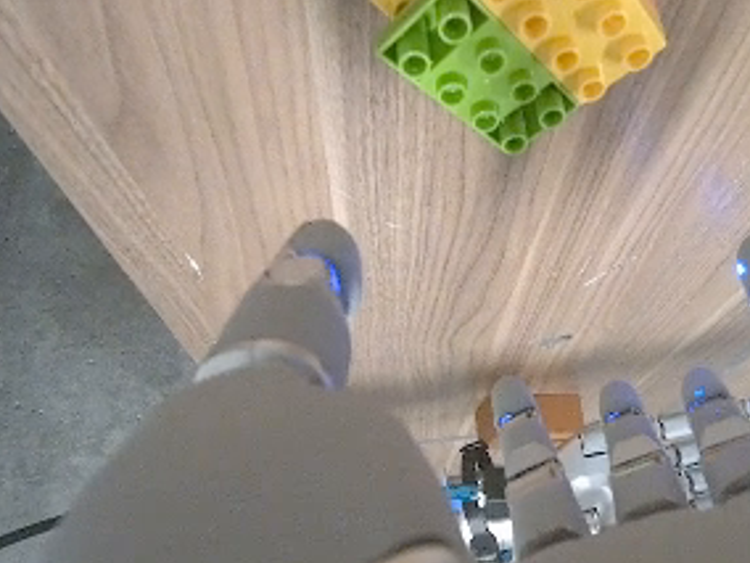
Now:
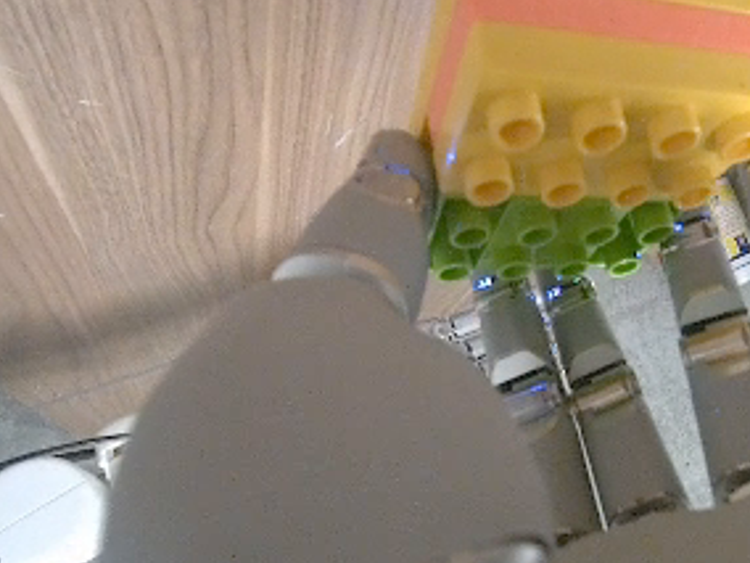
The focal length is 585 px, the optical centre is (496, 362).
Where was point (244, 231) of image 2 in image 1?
[482, 344]
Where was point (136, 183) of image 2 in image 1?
[407, 293]
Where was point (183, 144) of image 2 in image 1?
[455, 266]
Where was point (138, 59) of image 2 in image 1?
[442, 194]
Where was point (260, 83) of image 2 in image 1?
[535, 223]
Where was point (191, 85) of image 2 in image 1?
[477, 219]
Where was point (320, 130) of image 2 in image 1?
[576, 269]
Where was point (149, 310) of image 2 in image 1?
[382, 398]
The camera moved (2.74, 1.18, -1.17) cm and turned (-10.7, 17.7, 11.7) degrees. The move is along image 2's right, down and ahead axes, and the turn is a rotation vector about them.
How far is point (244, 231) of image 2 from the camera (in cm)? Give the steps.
Same point in image 1: (482, 344)
Lens distortion: small, but non-square pixels can throw off triangulation
Depth ≈ 42.8 cm
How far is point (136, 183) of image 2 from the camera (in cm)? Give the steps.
Same point in image 1: (407, 293)
Lens distortion: small, but non-square pixels can throw off triangulation
Depth ≈ 32.7 cm
